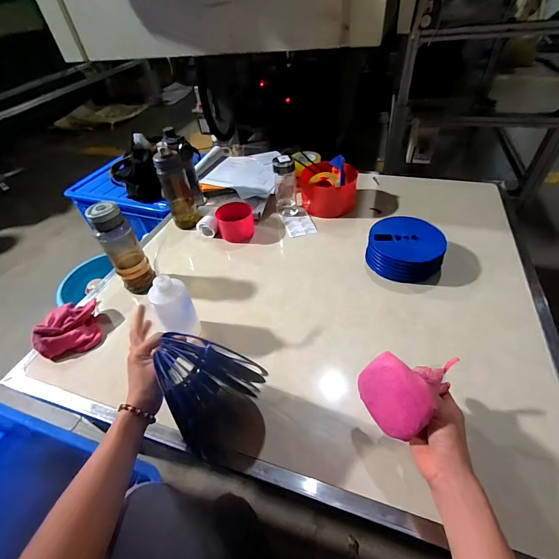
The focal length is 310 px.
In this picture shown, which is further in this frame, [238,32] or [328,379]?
[238,32]

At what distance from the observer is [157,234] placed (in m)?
0.944

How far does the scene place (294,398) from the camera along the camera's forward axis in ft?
1.819

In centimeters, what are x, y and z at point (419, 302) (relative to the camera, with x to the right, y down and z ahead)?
(30.9, 5.0, 67.6)

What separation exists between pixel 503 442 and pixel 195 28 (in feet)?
5.031

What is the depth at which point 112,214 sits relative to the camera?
2.116 feet

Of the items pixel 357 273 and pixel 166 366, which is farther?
pixel 357 273

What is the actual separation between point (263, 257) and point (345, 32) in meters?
0.855

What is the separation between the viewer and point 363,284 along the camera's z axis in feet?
2.407

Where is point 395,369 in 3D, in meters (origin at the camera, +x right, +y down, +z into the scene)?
(0.152, 0.117, 0.400)

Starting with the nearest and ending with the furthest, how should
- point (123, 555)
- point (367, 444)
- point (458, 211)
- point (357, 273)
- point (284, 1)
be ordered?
point (123, 555)
point (367, 444)
point (357, 273)
point (458, 211)
point (284, 1)

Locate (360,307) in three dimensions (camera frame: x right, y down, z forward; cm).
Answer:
(18.2, 6.2, 68.7)

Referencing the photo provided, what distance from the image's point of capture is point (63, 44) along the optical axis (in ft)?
4.292

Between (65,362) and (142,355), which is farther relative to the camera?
(65,362)

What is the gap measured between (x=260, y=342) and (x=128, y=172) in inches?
37.63

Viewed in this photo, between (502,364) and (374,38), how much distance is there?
108.7cm

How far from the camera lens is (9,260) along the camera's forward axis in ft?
5.567

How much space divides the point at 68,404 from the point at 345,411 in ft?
2.003

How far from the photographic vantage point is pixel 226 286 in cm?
79.2

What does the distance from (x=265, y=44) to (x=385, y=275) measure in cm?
109.0

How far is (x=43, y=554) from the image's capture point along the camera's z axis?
315 mm

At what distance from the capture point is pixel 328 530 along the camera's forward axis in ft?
2.601

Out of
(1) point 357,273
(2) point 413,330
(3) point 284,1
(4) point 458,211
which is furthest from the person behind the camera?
(3) point 284,1
